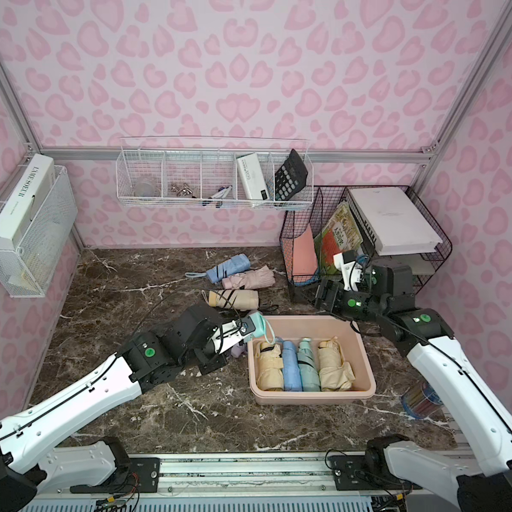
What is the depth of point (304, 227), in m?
1.21
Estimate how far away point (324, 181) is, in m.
1.07
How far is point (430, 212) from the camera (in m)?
0.99
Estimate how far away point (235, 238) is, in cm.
125.3
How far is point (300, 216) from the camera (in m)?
1.17
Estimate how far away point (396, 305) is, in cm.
56.4
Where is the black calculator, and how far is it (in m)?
(289, 178), 0.934 m
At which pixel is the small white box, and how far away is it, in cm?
(251, 171), 92.9 cm
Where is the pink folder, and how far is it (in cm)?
(306, 258), 114.3 cm
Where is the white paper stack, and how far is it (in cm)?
(395, 225), 95.2 cm
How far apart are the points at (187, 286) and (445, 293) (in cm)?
80.8
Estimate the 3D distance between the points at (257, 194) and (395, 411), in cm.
69.9
